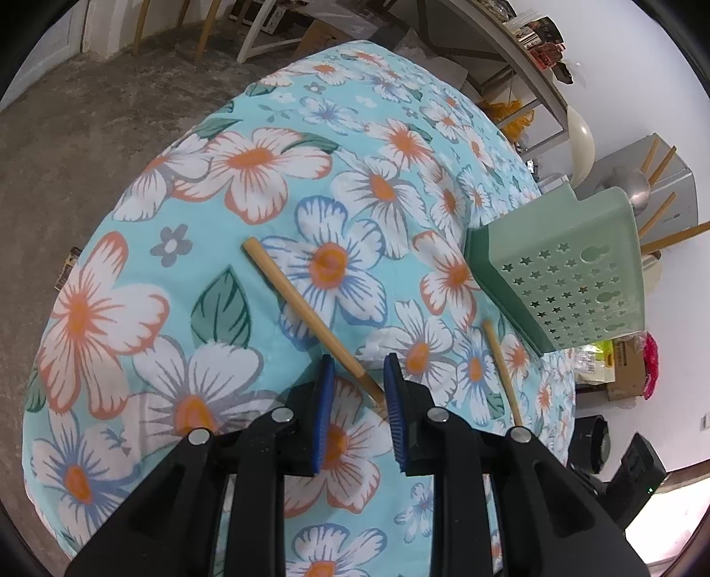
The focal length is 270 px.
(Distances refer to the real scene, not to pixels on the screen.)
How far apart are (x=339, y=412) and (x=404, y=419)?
0.041 metres

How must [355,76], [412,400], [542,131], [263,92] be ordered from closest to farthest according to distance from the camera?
[412,400] < [263,92] < [355,76] < [542,131]

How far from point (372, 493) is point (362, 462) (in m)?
0.019

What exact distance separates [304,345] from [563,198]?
0.201m

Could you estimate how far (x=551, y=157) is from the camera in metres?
1.575

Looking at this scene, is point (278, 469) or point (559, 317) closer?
point (278, 469)

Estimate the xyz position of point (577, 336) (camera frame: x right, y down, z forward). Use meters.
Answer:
(0.239, 0.040, 0.220)

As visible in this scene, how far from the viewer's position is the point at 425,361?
0.144 meters

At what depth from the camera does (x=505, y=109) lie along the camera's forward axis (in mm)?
1219

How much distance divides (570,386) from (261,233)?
0.458 m

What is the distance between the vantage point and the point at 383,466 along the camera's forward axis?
115 mm

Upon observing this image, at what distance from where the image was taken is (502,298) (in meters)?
0.218

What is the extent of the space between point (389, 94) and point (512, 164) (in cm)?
24.1

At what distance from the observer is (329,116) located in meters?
0.162

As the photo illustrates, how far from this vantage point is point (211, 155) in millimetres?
108

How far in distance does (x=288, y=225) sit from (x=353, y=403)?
84 mm

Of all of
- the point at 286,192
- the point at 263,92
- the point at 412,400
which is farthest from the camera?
the point at 263,92

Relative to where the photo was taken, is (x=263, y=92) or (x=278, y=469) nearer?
(x=278, y=469)

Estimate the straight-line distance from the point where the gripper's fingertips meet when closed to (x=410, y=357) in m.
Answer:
0.030

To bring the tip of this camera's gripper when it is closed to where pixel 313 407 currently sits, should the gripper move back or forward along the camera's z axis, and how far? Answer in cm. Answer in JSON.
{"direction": "back", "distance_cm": 4.8}

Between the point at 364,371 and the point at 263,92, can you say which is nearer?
the point at 364,371

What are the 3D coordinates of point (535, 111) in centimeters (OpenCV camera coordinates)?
(132.4, -137.2, 131.1)

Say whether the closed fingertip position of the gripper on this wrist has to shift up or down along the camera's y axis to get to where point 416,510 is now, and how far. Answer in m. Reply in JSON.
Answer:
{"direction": "down", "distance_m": 0.085}

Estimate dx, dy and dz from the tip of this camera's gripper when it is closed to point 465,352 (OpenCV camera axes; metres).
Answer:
(0.073, 0.001, 0.038)

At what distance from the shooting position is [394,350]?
5.23 inches

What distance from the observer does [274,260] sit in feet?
0.358

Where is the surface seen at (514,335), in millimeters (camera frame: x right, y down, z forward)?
(135, 31, 202)
